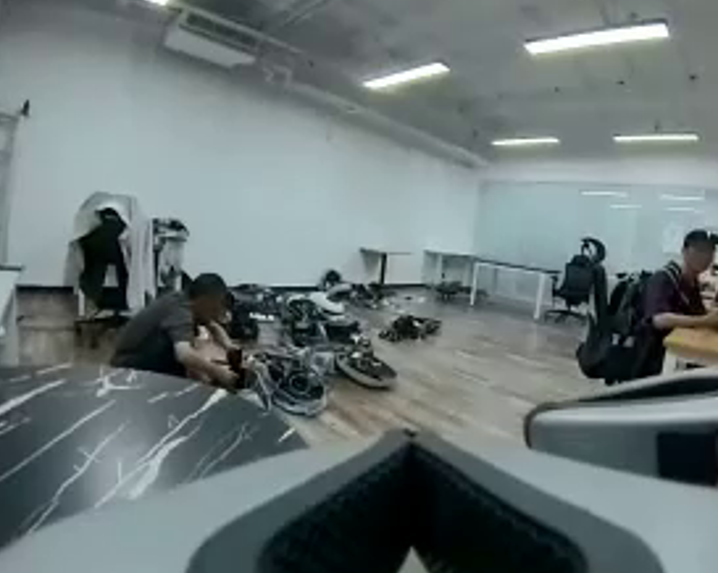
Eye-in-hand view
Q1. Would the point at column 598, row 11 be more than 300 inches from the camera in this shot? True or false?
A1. false

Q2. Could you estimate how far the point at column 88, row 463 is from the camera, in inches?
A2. Somewhere near 18.8 inches.

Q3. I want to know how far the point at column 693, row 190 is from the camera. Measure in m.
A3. Maybe 4.574 metres.

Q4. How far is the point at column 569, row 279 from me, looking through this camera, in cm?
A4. Its depth is about 512.2 centimetres.

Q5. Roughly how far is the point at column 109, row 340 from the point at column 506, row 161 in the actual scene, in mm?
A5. They're about 6132 millimetres apart.

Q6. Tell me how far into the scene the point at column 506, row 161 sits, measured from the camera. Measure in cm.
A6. Depth: 625.5 centimetres.

